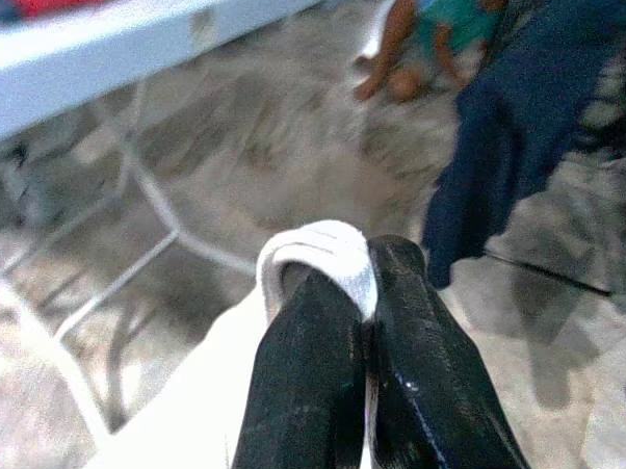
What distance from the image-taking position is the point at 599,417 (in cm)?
83.7

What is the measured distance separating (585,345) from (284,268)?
108.6cm

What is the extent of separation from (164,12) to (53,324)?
0.814m

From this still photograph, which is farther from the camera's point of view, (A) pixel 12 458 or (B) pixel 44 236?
(B) pixel 44 236

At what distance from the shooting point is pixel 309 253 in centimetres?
8.1

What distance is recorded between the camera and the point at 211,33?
384 millimetres

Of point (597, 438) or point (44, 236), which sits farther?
point (44, 236)

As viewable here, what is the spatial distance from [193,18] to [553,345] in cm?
96.5

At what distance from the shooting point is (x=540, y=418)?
0.827 m

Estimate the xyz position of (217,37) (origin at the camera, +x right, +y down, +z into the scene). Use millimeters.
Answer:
(-89, -183, 392)

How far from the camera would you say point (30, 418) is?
2.649ft

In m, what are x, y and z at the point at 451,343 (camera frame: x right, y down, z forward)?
(0.020, 0.016, 0.062)

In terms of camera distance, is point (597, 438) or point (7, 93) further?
point (597, 438)

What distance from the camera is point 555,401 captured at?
0.849m

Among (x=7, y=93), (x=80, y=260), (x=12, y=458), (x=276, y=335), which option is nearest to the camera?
(x=276, y=335)

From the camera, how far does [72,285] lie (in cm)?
98.4

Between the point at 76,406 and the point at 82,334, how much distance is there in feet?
0.500

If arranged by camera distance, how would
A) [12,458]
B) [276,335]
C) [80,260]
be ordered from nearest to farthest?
1. [276,335]
2. [12,458]
3. [80,260]

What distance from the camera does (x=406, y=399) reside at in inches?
2.27

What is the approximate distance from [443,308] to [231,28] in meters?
0.405

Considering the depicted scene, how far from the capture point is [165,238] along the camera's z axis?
1042 millimetres

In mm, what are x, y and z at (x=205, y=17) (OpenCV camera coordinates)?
(-95, -192, 372)
